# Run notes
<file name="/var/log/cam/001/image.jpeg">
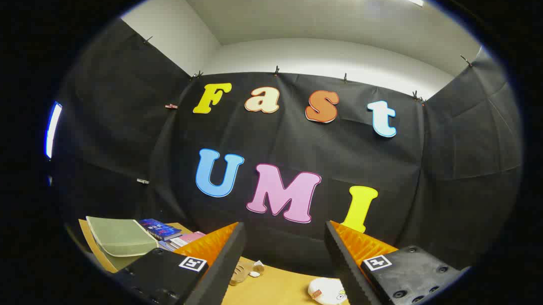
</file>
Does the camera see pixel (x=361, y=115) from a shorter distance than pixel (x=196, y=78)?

Yes.

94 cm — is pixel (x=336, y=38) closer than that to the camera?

No.

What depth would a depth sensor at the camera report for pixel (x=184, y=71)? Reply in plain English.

Looks like 141.3 cm.

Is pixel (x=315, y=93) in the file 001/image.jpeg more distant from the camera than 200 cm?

No.

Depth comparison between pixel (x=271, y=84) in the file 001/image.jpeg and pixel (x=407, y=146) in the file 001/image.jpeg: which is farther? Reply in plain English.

pixel (x=271, y=84) in the file 001/image.jpeg

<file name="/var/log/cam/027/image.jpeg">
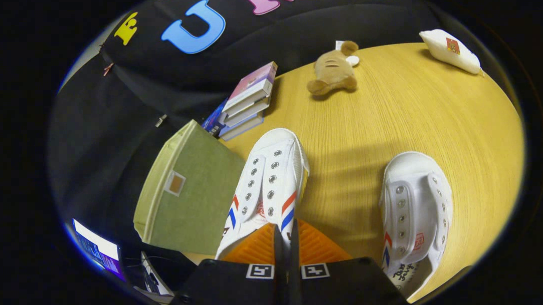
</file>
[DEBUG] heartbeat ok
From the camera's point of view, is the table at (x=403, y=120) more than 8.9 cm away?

Yes.

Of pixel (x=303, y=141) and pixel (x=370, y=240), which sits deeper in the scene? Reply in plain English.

The more distant is pixel (x=303, y=141).

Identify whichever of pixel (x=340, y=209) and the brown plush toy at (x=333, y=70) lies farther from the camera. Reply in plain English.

The brown plush toy at (x=333, y=70) is more distant.

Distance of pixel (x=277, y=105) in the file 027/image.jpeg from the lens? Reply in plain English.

That's 47.9 cm.

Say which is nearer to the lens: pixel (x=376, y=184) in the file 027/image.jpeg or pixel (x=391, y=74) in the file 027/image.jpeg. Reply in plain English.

It looks like pixel (x=376, y=184) in the file 027/image.jpeg is nearer.

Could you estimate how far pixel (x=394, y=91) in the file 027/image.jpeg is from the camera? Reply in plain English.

Its depth is about 24.9 cm.

